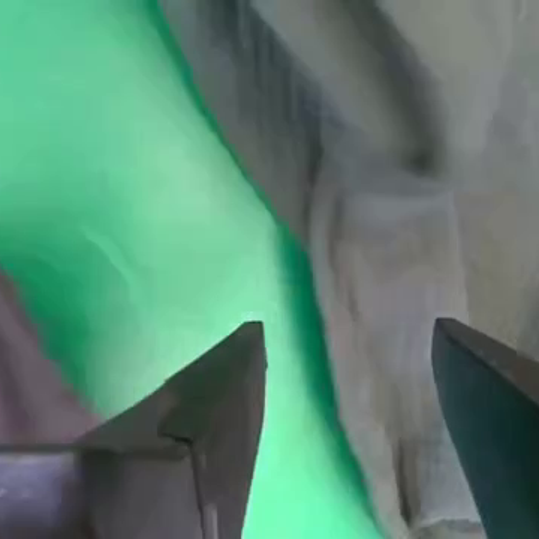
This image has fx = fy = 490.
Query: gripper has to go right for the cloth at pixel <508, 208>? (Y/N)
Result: Y
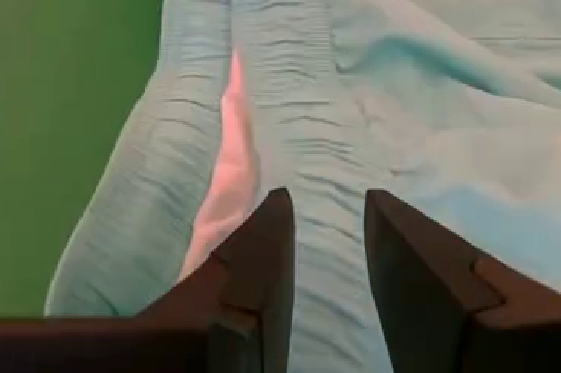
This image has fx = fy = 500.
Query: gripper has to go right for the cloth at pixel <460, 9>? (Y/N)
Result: Y
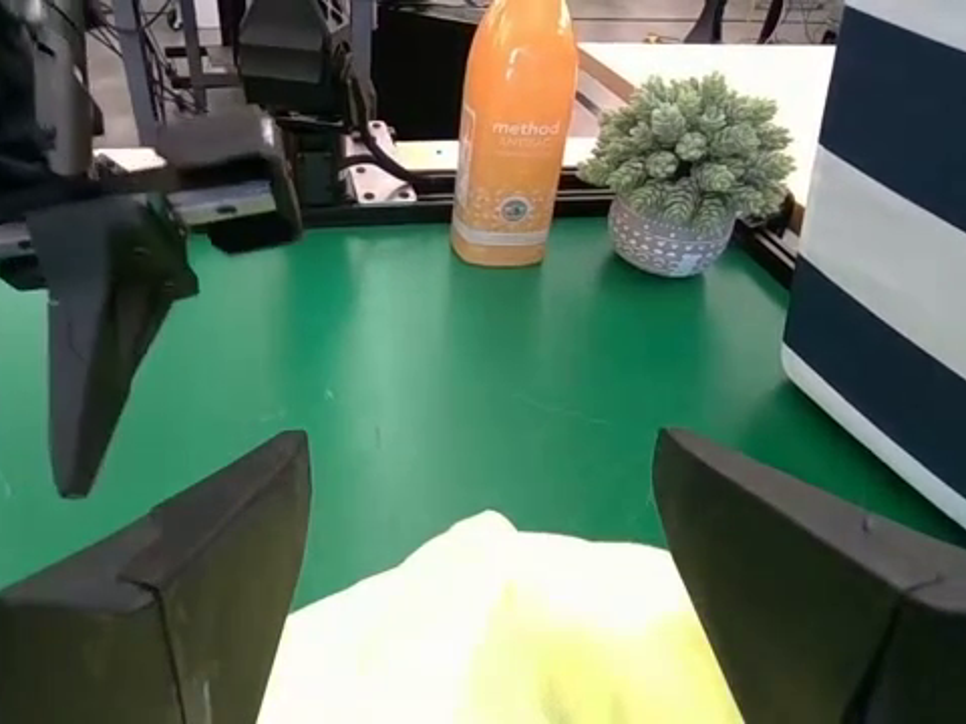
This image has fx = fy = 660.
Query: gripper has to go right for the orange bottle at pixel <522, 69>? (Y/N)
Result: Y
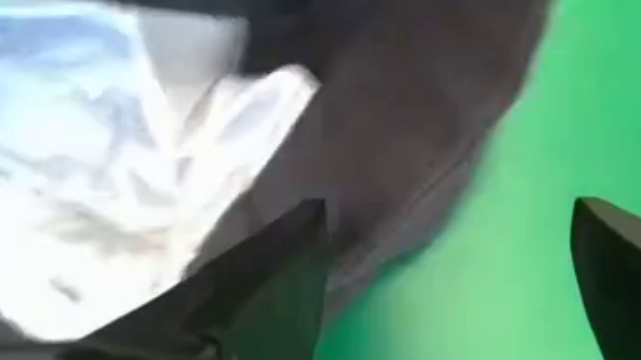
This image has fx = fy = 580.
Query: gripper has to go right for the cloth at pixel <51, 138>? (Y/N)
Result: N
